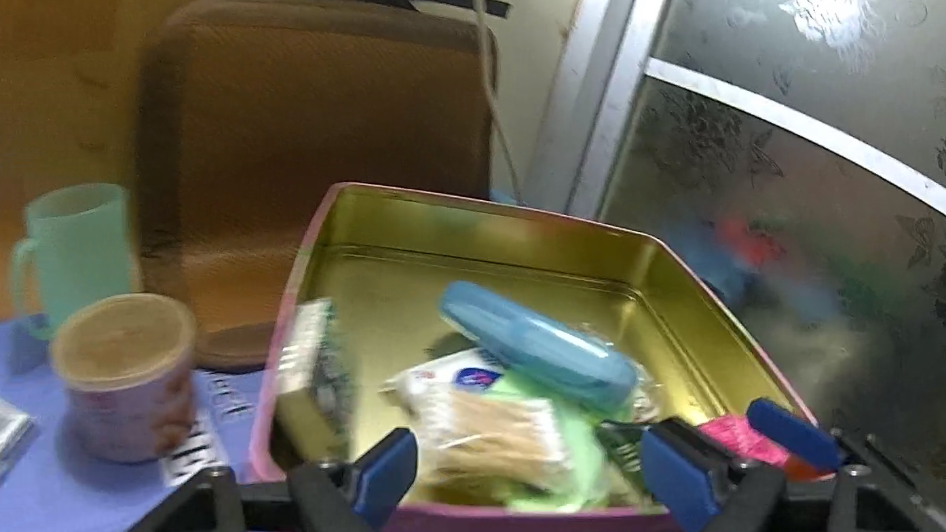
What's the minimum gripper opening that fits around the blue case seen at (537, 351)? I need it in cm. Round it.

approx. 4 cm

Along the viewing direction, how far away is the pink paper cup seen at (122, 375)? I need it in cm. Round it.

approx. 17 cm

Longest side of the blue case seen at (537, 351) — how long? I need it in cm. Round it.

approx. 14 cm

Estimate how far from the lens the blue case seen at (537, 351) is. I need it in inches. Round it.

approx. 12 in

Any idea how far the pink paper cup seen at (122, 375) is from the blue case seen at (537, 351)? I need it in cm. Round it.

approx. 23 cm

